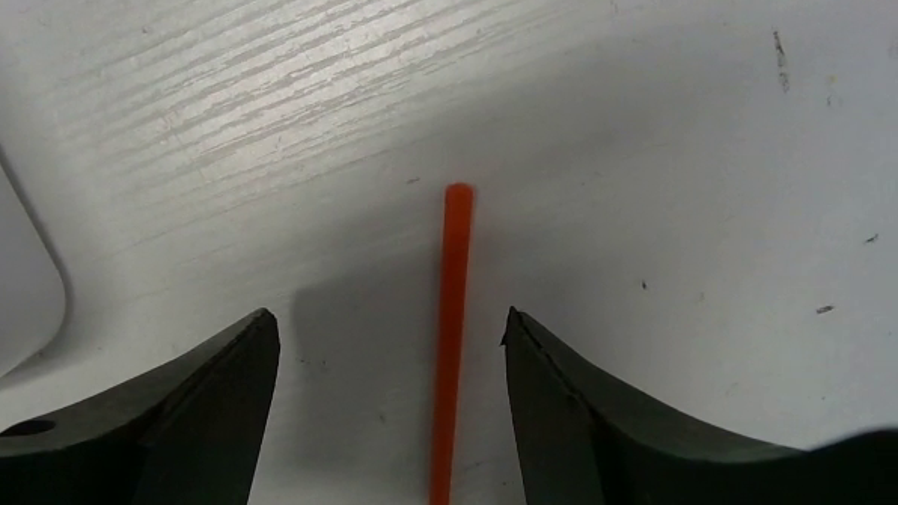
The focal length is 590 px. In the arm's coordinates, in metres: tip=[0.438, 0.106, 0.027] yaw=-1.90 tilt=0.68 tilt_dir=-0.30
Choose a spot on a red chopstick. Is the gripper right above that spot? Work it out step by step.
Red chopstick: at (448, 388)
Spot straight below the gripper: (394, 312)
Offset right in the image ≈ 0.015 m
Offset up in the image ≈ -0.022 m
Image right, in the arm's axes = (cos(yaw), sin(yaw)) = (cos(-1.90), sin(-1.90)) = (-0.323, -0.946)
Image up, in the arm's axes = (-sin(yaw), cos(yaw)) = (0.946, -0.323)
Move = offset right × image right + offset up × image up = 0.015 × (-0.323, -0.946) + (-0.022) × (0.946, -0.323) = (-0.026, -0.007) m
Goal = tip + move = (0.438, 0.106) + (-0.026, -0.007) = (0.412, 0.099) m
Distance to move = √((-0.026)² + (-0.007)²) = 0.027 m
Lined up (within 0.02 m)? 0.027 ≥ 0.02, so no
